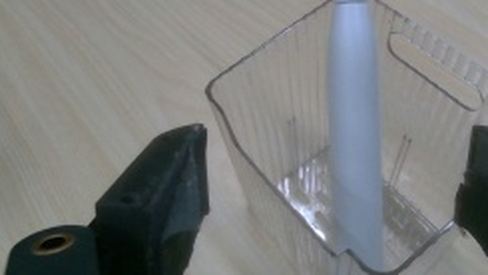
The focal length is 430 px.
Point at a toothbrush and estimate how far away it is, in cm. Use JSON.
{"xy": [353, 68], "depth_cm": 19.1}
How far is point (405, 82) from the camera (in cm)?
21.2
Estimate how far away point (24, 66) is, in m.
0.345
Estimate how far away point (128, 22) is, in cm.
37.6
